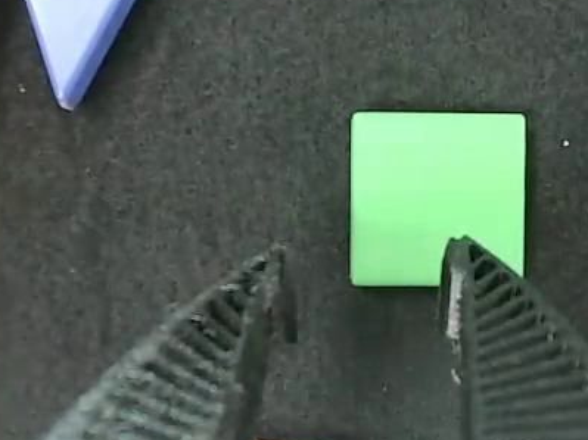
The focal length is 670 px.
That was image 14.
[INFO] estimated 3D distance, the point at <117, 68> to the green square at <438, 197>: 7.3cm
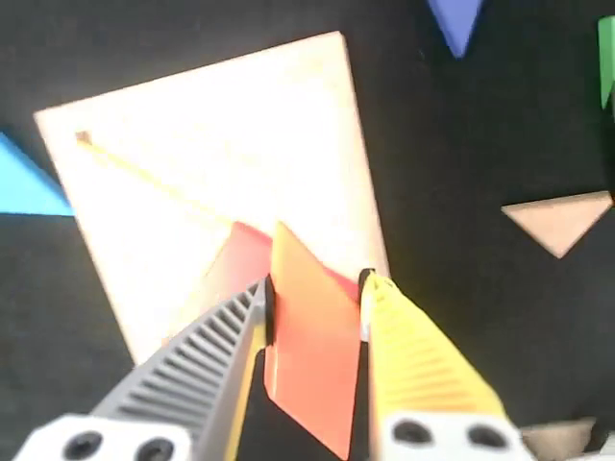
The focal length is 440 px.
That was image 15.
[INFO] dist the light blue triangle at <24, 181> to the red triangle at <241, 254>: 9.2cm
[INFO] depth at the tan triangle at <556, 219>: 18.7cm
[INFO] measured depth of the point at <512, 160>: 18.2cm
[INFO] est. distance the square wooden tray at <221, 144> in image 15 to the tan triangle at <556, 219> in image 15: 14.4cm
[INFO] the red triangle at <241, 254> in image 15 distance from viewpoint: 18.3cm
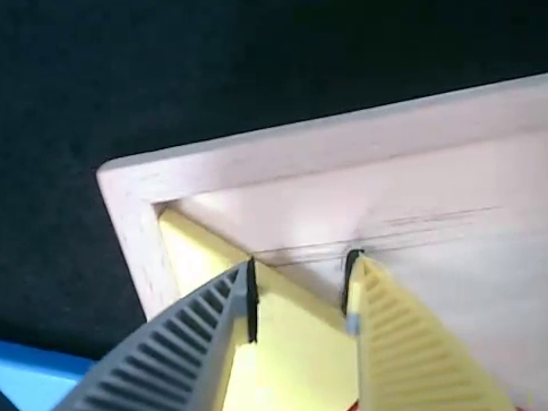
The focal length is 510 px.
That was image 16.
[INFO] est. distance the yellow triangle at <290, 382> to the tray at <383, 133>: 7.0cm
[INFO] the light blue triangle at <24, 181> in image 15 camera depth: 17.8cm
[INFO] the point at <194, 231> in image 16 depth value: 11.7cm
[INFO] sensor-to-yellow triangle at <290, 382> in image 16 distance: 13.4cm
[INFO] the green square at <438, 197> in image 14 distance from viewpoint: 13.5cm
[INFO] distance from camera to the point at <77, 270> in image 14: 14.8cm
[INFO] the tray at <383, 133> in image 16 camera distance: 10.3cm
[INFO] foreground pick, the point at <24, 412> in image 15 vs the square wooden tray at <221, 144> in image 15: the square wooden tray at <221, 144> in image 15
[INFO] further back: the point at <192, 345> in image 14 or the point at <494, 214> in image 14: the point at <494, 214> in image 14
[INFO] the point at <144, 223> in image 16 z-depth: 11.4cm
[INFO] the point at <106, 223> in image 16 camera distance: 12.1cm
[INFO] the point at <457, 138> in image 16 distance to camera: 10.3cm
